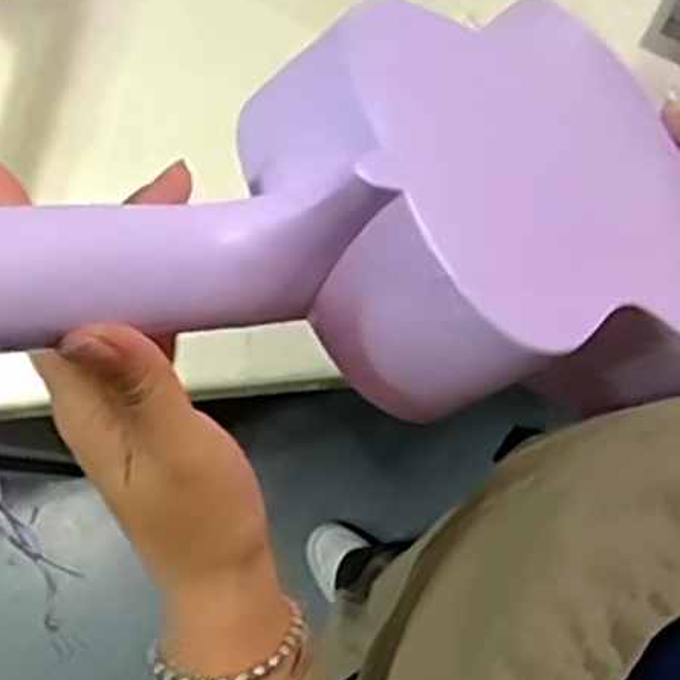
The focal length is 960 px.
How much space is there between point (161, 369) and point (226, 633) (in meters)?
0.088

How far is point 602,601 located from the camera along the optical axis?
254 millimetres

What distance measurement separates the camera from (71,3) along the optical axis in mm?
639

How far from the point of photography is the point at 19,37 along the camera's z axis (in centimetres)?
64.5

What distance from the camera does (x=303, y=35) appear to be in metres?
0.634

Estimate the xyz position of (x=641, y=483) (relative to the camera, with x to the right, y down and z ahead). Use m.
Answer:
(0.092, 0.043, 0.292)

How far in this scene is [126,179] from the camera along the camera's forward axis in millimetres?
619

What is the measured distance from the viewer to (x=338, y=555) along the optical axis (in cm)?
121.9

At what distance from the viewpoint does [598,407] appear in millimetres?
438

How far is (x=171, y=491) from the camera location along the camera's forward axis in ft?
0.944

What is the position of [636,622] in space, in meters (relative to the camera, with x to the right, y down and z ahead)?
(0.073, 0.069, 0.238)

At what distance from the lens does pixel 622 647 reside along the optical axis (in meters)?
0.236

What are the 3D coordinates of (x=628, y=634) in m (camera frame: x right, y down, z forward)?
(0.071, 0.072, 0.237)
